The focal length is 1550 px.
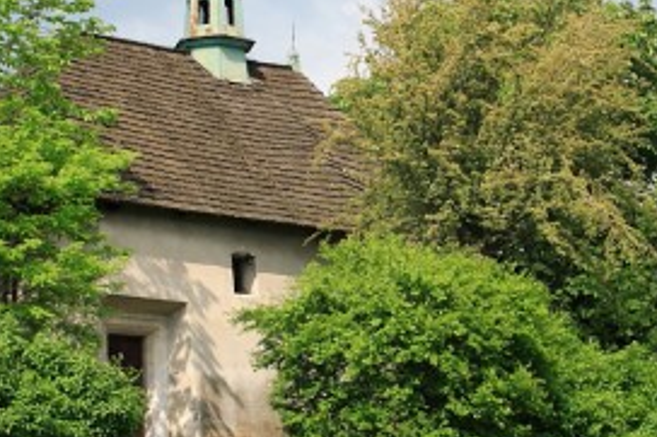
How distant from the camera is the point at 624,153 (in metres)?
24.3

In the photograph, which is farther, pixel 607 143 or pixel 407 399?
pixel 607 143

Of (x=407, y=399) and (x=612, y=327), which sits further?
(x=612, y=327)

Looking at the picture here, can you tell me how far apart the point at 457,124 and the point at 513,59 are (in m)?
1.34

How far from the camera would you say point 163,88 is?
1102 inches

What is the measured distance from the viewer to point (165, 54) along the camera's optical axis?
2928 cm

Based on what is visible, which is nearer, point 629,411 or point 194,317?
point 629,411

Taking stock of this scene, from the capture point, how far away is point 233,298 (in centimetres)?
2540

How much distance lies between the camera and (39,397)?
17.7m

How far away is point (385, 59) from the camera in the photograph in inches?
956

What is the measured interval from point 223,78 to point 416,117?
7324 millimetres

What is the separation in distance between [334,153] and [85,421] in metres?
11.5

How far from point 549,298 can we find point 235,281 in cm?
558

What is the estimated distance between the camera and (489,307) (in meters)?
20.0

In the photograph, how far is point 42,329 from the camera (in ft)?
66.2

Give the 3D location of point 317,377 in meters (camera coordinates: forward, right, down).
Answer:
(20.34, -0.14, 2.09)

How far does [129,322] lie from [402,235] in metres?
4.74

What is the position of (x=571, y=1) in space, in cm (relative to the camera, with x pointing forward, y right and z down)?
(2527, 398, -357)

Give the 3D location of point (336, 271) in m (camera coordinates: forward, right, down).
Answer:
(20.91, 0.12, 0.72)

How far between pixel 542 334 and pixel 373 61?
5786 millimetres

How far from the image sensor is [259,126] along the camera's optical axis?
2850cm
